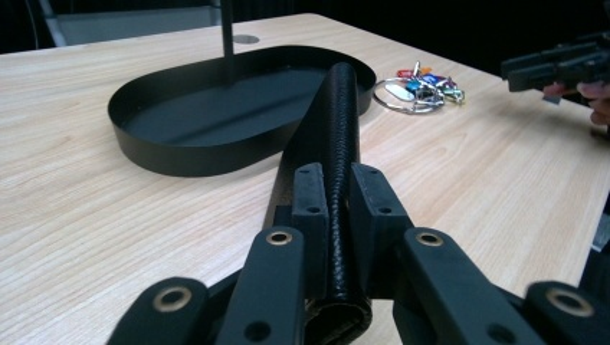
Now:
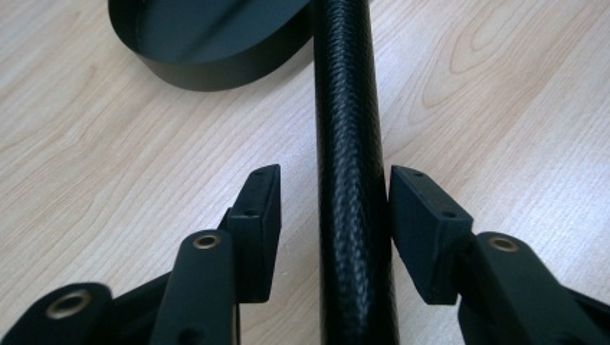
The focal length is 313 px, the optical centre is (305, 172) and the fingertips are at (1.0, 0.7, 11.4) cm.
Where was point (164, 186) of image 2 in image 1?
[85, 240]
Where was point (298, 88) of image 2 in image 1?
[248, 187]
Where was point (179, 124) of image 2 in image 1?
[127, 193]
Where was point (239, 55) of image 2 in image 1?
[212, 148]
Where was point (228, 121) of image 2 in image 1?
[175, 199]
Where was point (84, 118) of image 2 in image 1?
[32, 171]
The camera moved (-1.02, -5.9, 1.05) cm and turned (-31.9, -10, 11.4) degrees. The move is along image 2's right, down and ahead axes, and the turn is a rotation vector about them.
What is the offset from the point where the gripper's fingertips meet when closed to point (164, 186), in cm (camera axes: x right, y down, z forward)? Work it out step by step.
Same point in image 1: (85, 240)
Lens distortion: small
Corrected for the turn = (85, 240) rotated by (31.9, 10, -11.4) degrees = (157, 98)
Disparity in y = 98 - 186 = -88 px
Pixels from centre = 98 - 172 = -74 px
Depth = (focal length * move down - pixels from centre * move ahead) / disparity = (313 * (-5.9) - (-74) * 1.05) / (-88) = (-1846.7 - (-77.7)) / (-88) = -1769 / (-88) = 20.1 cm
Right of the camera = (x - centre x) * depth / focal length = (164 - 305) * 20.1 / 313 = -9.1 cm
Down from the camera = (y - centre y) * depth / focal length = (186 - 172) * 20.1 / 313 = 0.9 cm
Offset = (right, down, depth) - fingertips = (-9.1, 0.9, 20.1) - (1.0, 0.7, 11.4) = (-10.1, 0.2, 8.7) cm
Would the fingertips close on that exact spot? no
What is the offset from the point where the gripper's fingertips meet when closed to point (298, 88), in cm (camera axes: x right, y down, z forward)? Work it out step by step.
Same point in image 1: (248, 187)
Lens distortion: small
Corrected for the turn = (248, 187) rotated by (31.9, 10, -11.4) degrees = (286, 7)
Disparity in y = 7 - 88 = -81 px
Pixels from centre = 7 - 172 = -165 px
Depth = (focal length * move down - pixels from centre * move ahead) / disparity = (313 * (-5.9) - (-165) * 1.05) / (-81) = (-1846.7 - (-173.25)) / (-81) = -1673.45 / (-81) = 20.7 cm
Right of the camera = (x - centre x) * depth / focal length = (298 - 305) * 20.7 / 313 = -0.5 cm
Down from the camera = (y - centre y) * depth / focal length = (88 - 172) * 20.7 / 313 = -5.6 cm
Offset = (right, down, depth) - fingertips = (-0.5, -5.6, 20.7) - (1.0, 0.7, 11.4) = (-1.5, -6.3, 9.3) cm
Would the fingertips close on that exact spot? no
